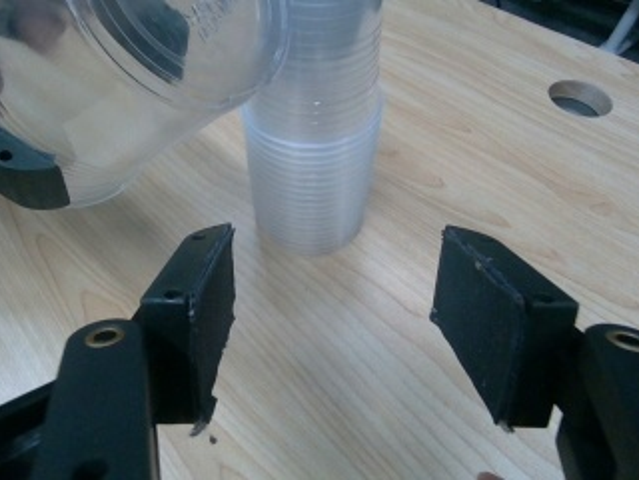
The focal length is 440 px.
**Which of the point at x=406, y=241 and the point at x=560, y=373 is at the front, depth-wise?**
the point at x=560, y=373

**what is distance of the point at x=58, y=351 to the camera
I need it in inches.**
8.9 inches

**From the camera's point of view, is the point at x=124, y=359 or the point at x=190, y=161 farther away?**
the point at x=190, y=161

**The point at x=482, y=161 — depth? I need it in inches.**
12.9 inches

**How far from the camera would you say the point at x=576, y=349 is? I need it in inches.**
2.9 inches

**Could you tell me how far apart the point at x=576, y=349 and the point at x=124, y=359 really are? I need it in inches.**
2.8 inches

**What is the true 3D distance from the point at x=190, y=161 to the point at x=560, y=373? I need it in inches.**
11.2 inches

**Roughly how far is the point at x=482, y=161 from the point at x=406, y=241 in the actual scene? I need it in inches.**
3.9 inches

